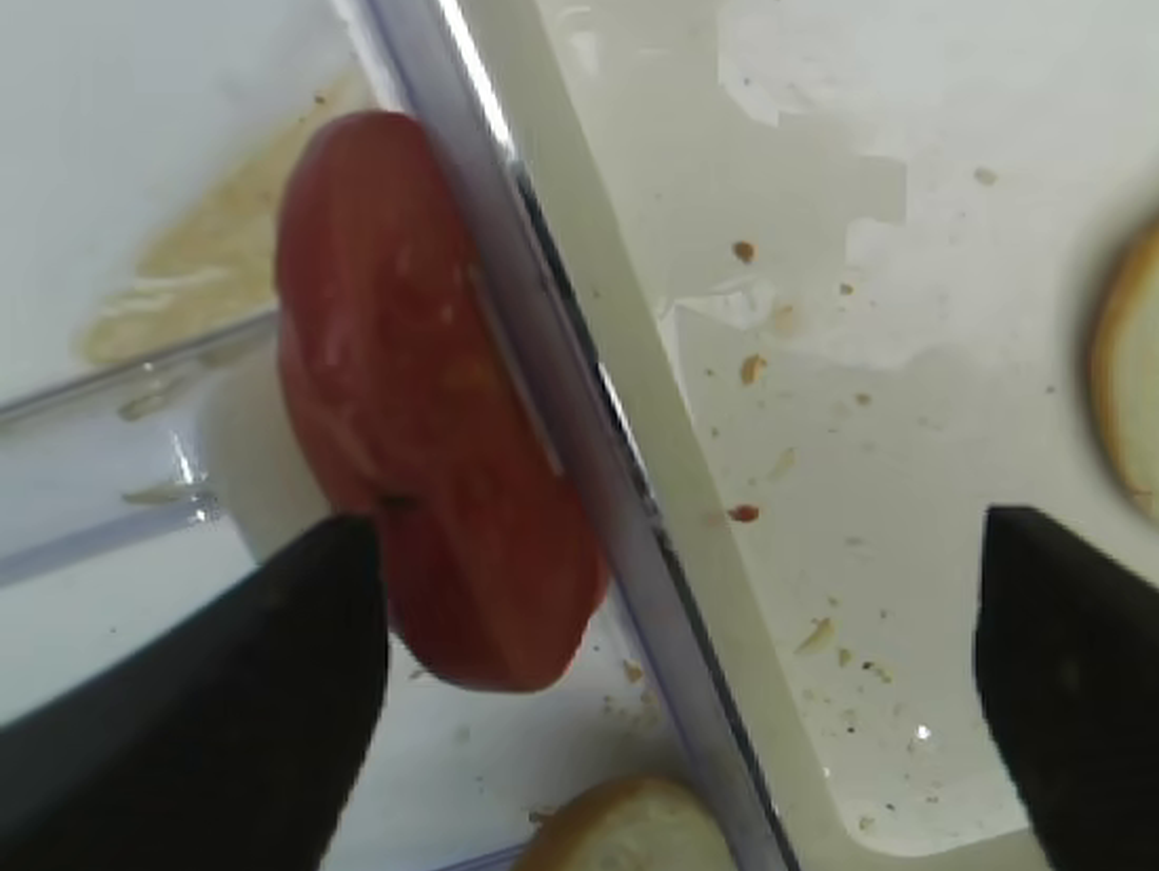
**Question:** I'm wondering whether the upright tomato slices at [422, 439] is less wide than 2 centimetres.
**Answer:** No.

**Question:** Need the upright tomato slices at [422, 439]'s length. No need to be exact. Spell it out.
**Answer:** Nine centimetres.

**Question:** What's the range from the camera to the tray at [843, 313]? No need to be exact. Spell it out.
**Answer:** Twenty centimetres.

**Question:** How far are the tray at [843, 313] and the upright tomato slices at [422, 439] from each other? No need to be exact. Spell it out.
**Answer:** Nine centimetres.

